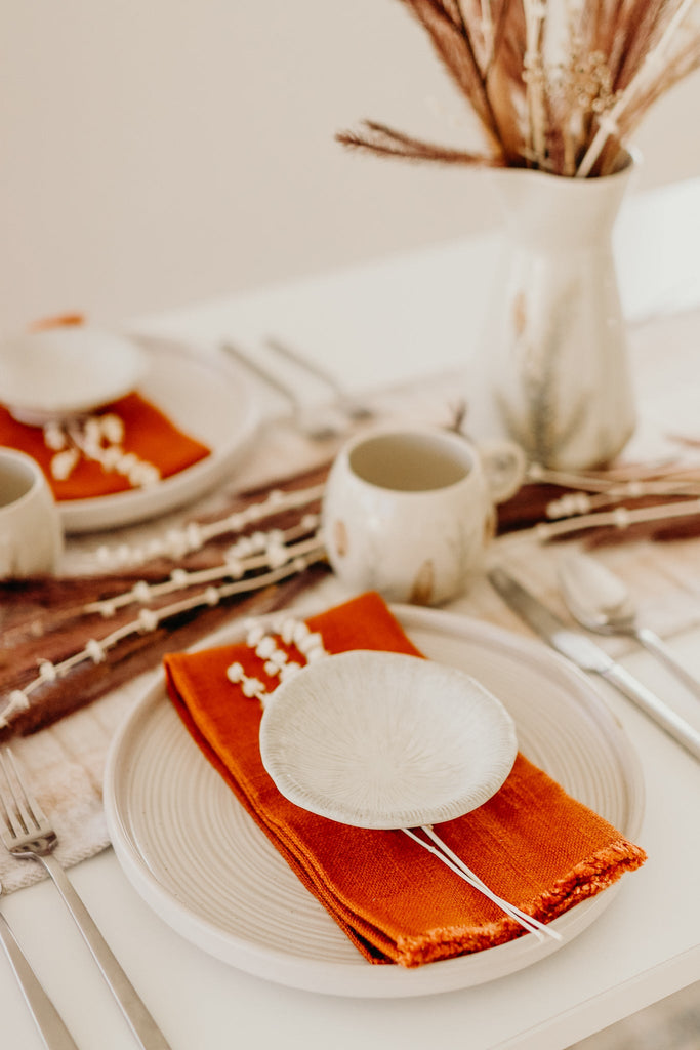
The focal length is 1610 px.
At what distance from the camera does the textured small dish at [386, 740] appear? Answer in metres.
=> 0.804 m.
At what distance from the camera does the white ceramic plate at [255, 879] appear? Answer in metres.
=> 0.756 m.
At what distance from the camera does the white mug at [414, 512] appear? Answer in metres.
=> 0.907 m.
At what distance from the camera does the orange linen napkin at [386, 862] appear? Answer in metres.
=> 0.749 m.
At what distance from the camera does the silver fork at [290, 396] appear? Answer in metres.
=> 1.189 m.
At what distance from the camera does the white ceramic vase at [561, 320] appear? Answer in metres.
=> 1.017 m.
